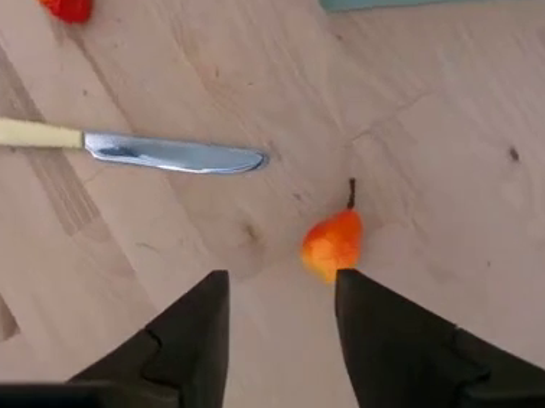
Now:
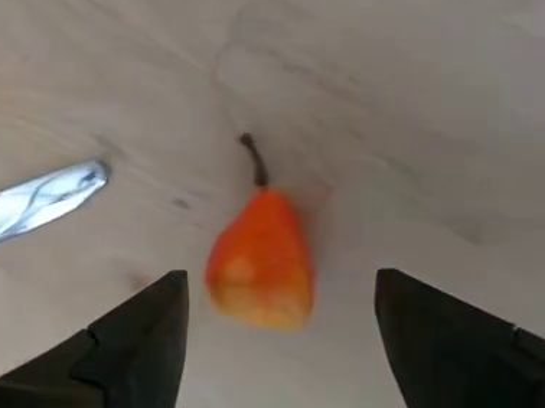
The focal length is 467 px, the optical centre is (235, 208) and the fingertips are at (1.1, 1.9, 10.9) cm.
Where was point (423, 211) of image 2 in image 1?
[422, 255]
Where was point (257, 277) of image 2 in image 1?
[331, 254]
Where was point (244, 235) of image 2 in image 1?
[335, 227]
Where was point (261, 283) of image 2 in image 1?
[336, 254]
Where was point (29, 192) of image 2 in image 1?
[209, 151]
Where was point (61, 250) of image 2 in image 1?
[213, 192]
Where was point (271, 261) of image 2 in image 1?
[345, 245]
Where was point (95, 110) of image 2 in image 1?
[275, 127]
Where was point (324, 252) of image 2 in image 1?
[367, 254]
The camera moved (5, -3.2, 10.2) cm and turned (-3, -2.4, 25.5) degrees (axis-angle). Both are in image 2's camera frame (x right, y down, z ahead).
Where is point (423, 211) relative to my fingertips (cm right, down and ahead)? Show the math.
In image 1: (422, 255)
Lens distortion: small
Without the rotation = (422, 255) rotated by (3, 2.4, -25.5) degrees = (441, 141)
Disparity in y = 141 - 211 = -70 px
Pixels from centre = 141 - 208 = -67 px
Depth = (focal length * move down - pixels from centre * move ahead) / disparity = (467 * (-3.2) - (-67) * 10.2) / (-70) = (-1494.4 - (-683.4)) / (-70) = -811 / (-70) = 11.6 cm
Right of the camera = (x - centre x) * depth / focal length = (423 - 235) * 11.6 / 467 = 4.7 cm
Down from the camera = (y - centre y) * depth / focal length = (211 - 208) * 11.6 / 467 = 0.1 cm
From the fingertips = (right, down, depth) - fingertips = (4.7, 0.1, 11.6) - (1.1, 1.9, 10.9) = (3.6, -1.8, 0.7) cm
Would closing now pinch that exact spot? maybe
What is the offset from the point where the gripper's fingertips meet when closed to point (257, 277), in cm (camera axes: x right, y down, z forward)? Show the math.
In image 1: (331, 254)
Lens distortion: small
Without the rotation = (331, 254) rotated by (3, 2.4, -25.5) degrees = (356, 180)
Disparity in x = 356 - 257 = 99 px
Pixels from centre = 356 - 235 = 121 px
Depth = (focal length * move right - pixels from centre * move ahead) / disparity = (467 * 5 - 121 * 10.2) / 99 = (2335 - 1234.2) / 99 = 1100.8 / 99 = 11.1 cm
Right of the camera = (x - centre x) * depth / focal length = (257 - 235) * 11.1 / 467 = 0.5 cm
Down from the camera = (y - centre y) * depth / focal length = (277 - 208) * 11.1 / 467 = 1.6 cm
From the fingertips = (right, down, depth) - fingertips = (0.5, 1.6, 11.1) - (1.1, 1.9, 10.9) = (-0.6, -0.3, 0.2) cm
Would closing now pinch that exact spot? yes
